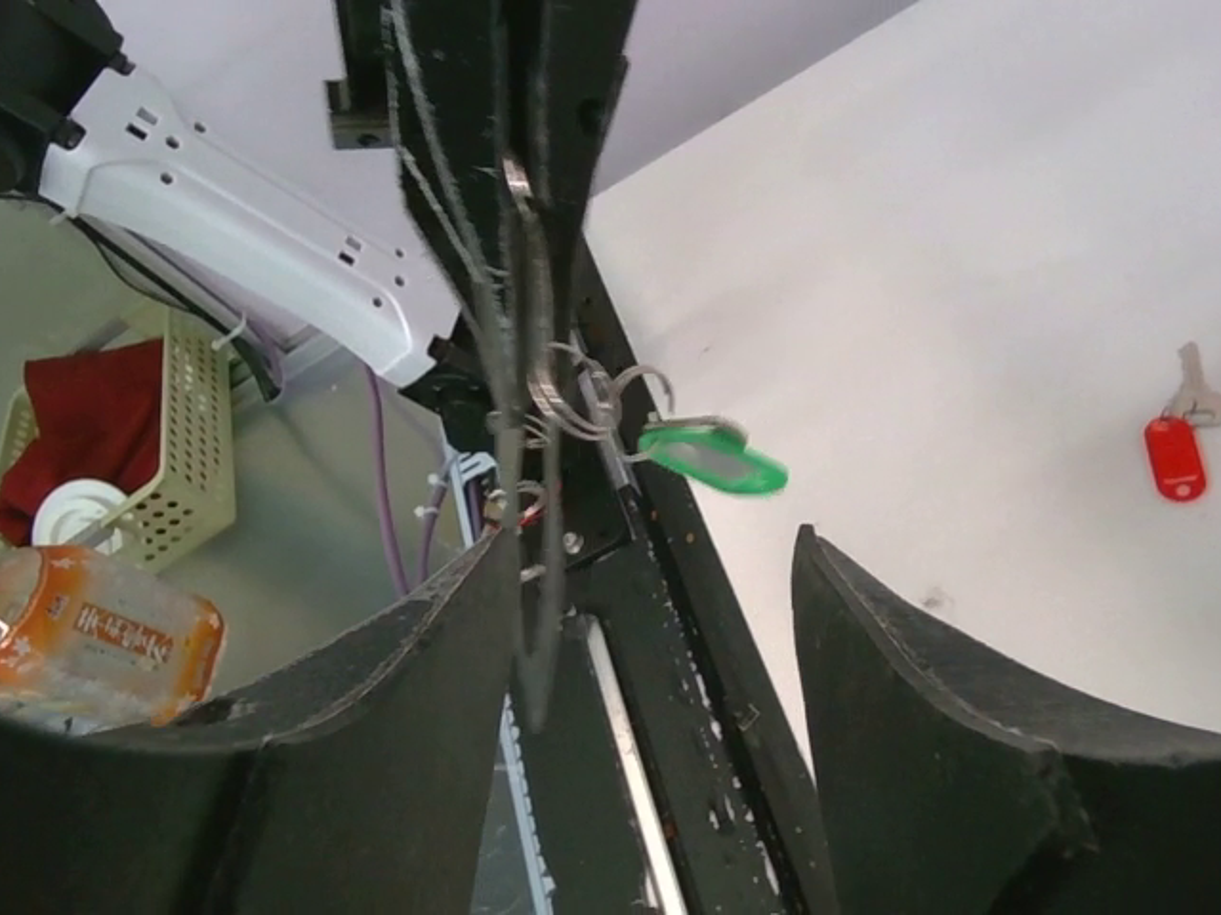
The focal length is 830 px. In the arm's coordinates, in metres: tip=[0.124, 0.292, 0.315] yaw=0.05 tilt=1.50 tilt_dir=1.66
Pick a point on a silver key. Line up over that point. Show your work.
Silver key: at (1197, 405)
Where the gripper would land: (927, 830)
Error right in the picture ≈ 0.173 m
Error up in the picture ≈ 0.193 m
Picture right, in the arm's axes = (cos(yaw), sin(yaw)) = (cos(0.05), sin(0.05)) = (0.999, 0.050)
Picture up, in the arm's axes = (-sin(yaw), cos(yaw)) = (-0.050, 0.999)
Move = error right × picture right + error up × picture up = 0.173 × (0.999, 0.050) + 0.193 × (-0.050, 0.999) = (0.163, 0.201) m
New position = tip + move = (0.124, 0.292) + (0.163, 0.201) = (0.287, 0.493) m
Distance to move = √(0.163² + 0.201²) = 0.259 m
Lined up already (within 0.02 m)? 0.259 ≥ 0.02, so no
